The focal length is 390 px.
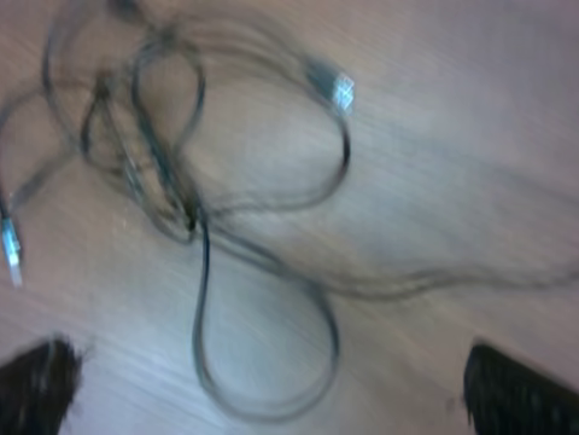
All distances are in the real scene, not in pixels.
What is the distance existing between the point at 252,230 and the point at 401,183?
0.119 metres

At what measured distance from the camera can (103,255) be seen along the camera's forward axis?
0.323 m

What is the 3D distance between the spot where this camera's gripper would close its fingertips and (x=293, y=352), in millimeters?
227

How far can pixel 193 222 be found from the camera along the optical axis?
31.4cm

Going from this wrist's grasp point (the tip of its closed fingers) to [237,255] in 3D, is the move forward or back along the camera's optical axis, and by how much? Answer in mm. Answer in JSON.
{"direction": "forward", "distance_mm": 216}

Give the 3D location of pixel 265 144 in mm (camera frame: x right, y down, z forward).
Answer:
(-19, -57, 305)

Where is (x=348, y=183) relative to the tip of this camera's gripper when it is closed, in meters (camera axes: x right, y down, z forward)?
(0.048, -0.061, 0.205)

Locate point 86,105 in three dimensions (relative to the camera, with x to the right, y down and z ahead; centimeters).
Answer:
(-16.9, -9.3, 31.8)

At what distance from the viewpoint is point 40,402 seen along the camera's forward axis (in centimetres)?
7.8

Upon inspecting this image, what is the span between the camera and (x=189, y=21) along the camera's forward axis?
307 mm

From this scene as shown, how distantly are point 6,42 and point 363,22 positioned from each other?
299 millimetres

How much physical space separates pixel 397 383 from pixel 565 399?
10.09 inches

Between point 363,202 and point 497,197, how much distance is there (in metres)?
0.096

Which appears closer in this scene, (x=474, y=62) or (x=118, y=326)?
(x=474, y=62)

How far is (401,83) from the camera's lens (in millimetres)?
293

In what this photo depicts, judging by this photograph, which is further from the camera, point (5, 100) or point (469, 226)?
point (5, 100)

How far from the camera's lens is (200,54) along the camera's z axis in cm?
30.7

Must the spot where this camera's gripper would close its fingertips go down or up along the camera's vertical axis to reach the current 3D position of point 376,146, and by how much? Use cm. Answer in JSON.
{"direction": "up", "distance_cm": 8.8}

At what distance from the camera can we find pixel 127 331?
0.324m

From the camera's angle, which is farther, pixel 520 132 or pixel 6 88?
pixel 6 88

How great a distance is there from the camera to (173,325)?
1.048 feet

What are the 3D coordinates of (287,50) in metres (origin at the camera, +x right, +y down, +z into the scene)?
(-0.002, -0.129, 0.300)

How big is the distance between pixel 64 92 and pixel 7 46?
0.067m

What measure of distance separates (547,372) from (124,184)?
1.165 ft

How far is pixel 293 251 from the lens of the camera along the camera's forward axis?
30.7 centimetres
